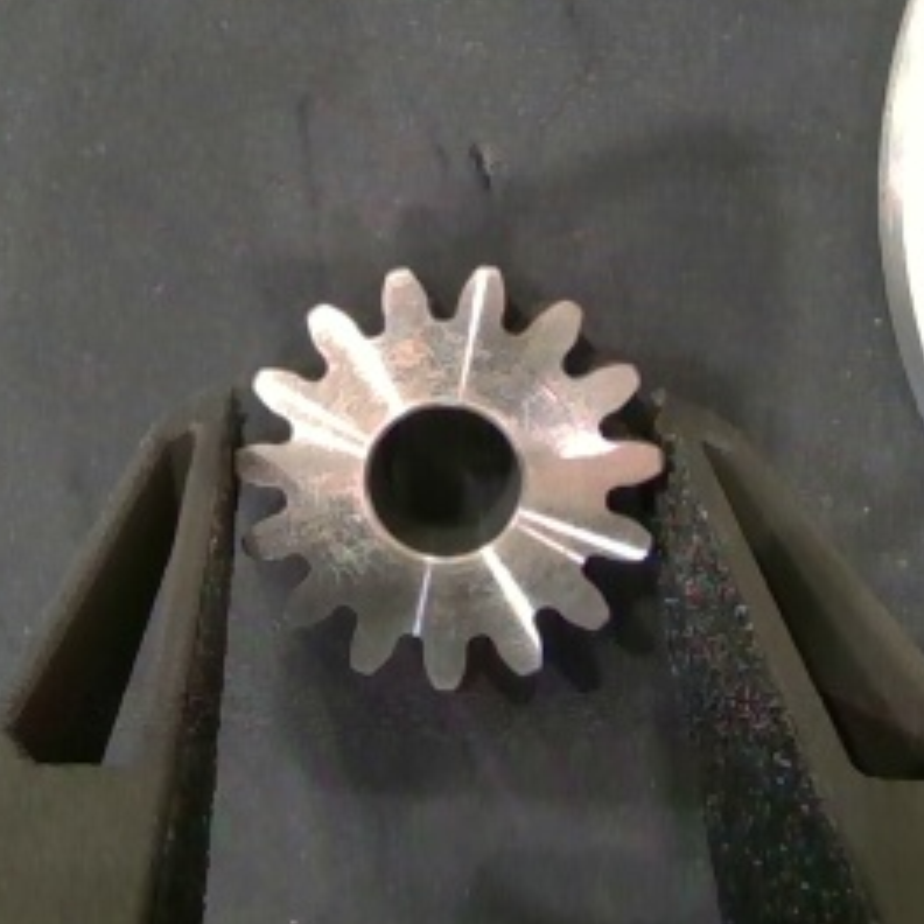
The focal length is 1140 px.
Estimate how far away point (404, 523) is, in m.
0.12
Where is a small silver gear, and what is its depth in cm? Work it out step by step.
Pixel: (432, 554)
Edge pixels: (449, 320), (449, 687)
Size in pixels = 687 − 320 = 367 px
Real size ≈ 3.8 cm
Depth = focal length × real size / size in pixels = 1140 × 3.8 / 367 = 11.8 cm
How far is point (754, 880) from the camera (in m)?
0.09
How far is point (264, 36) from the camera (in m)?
0.13
